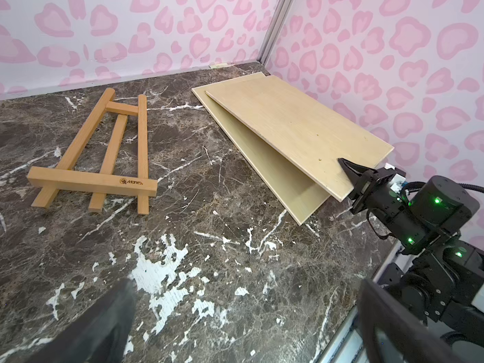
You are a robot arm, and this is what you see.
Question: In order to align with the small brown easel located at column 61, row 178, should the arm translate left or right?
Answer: Left

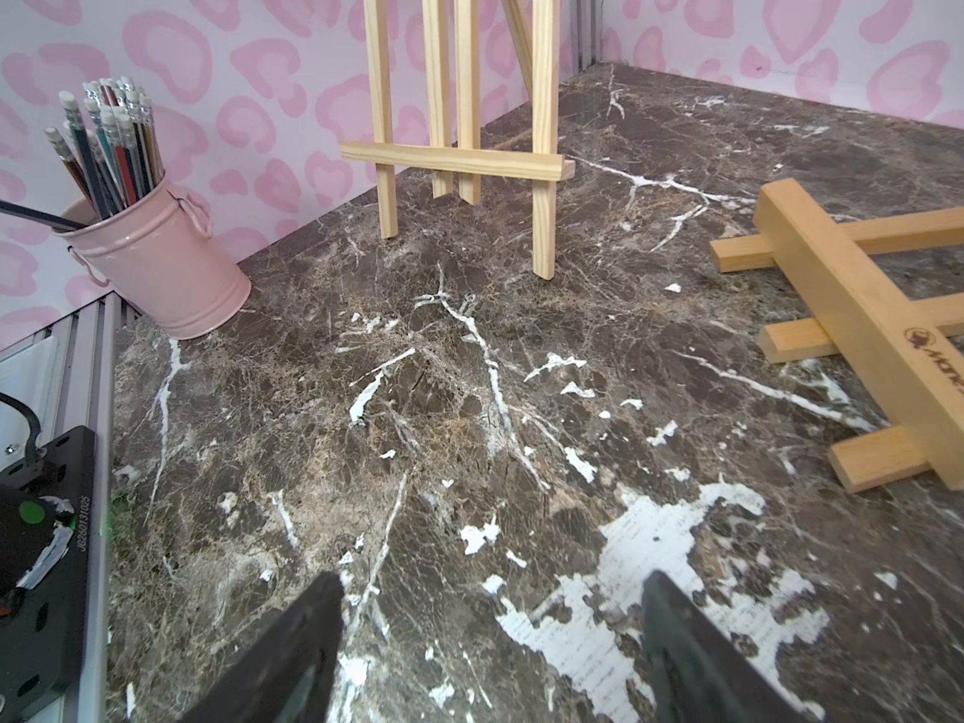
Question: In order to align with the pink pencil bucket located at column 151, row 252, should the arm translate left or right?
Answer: Left

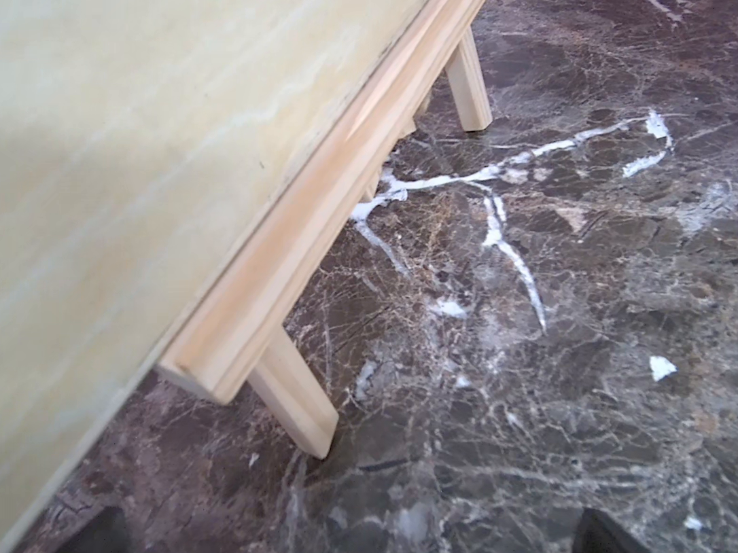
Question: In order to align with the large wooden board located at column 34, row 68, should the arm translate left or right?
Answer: Left

